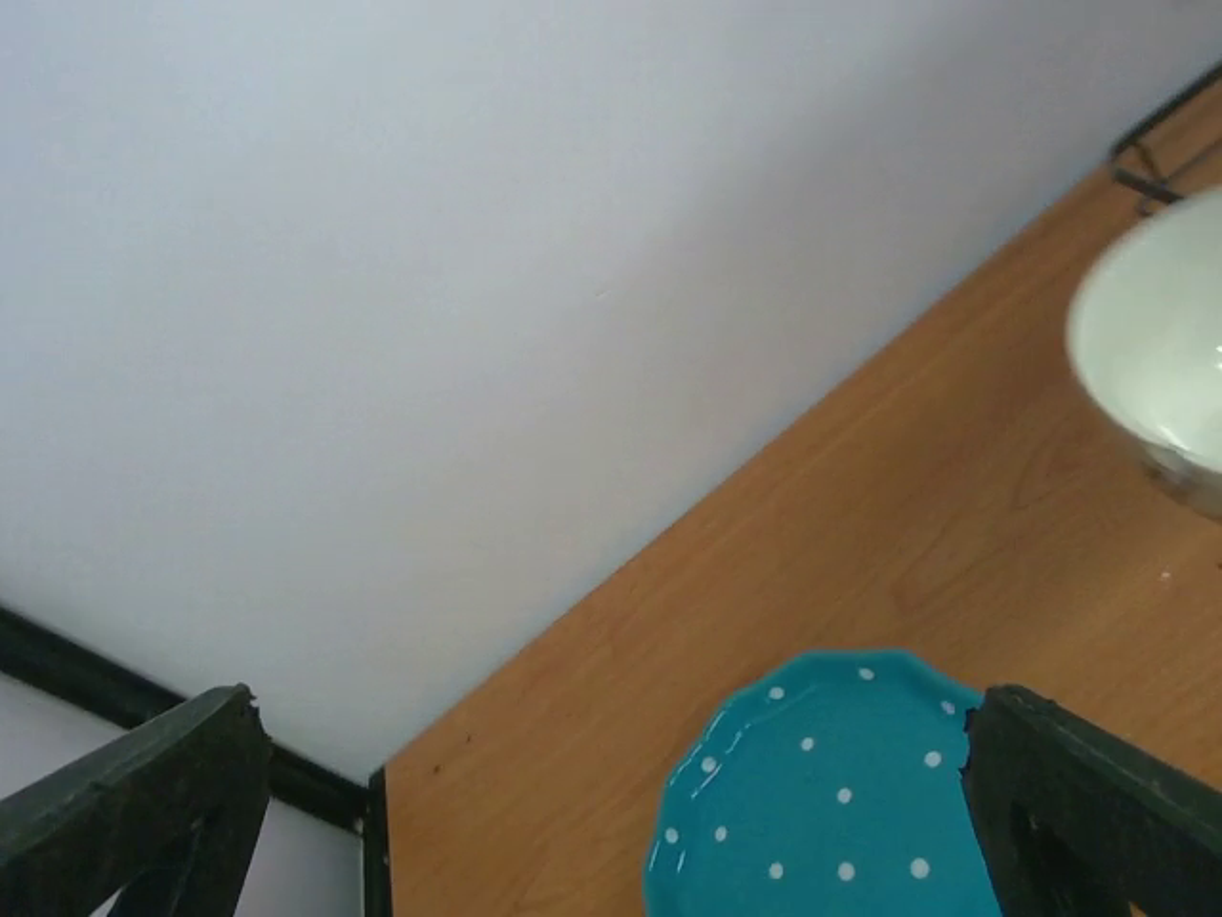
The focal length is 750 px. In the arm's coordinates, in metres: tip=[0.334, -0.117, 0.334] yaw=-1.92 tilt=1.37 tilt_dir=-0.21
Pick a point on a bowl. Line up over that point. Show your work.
Bowl: pixel (1142, 335)
Where the gripper would land: below the picture
Offset right in the picture ≈ 0.121 m
Offset up in the picture ≈ 0.159 m
Picture right, in the arm's axes = (cos(yaw), sin(yaw)) = (cos(-1.92), sin(-1.92)) = (-0.342, -0.940)
Picture up, in the arm's axes = (-sin(yaw), cos(yaw)) = (0.940, -0.342)
Move = offset right × picture right + offset up × picture up = 0.121 × (-0.342, -0.940) + 0.159 × (0.940, -0.342) = (0.108, -0.168) m
Goal = tip + move = (0.334, -0.117) + (0.108, -0.168) = (0.442, -0.285) m
Distance to move = √(0.108² + (-0.168)²) = 0.200 m
Lined up before moving (within 0.02 m)? 0.200 ≥ 0.02, so no
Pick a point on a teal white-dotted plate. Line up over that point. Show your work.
Teal white-dotted plate: pixel (812, 803)
Where the gripper would land: below the picture
Offset right in the picture ≈ -0.075 m
Offset up in the picture ≈ 0.123 m
Picture right, in the arm's axes = (cos(yaw), sin(yaw)) = (cos(-1.92), sin(-1.92)) = (-0.342, -0.940)
Picture up, in the arm's axes = (-sin(yaw), cos(yaw)) = (0.940, -0.342)
Move = offset right × picture right + offset up × picture up = -0.075 × (-0.342, -0.940) + 0.123 × (0.940, -0.342) = (0.141, 0.028) m
Goal = tip + move = (0.334, -0.117) + (0.141, 0.028) = (0.475, -0.089) m
Distance to move = √(0.141² + 0.028²) = 0.144 m
Lined up before moving (within 0.02 m)? 0.144 ≥ 0.02, so no
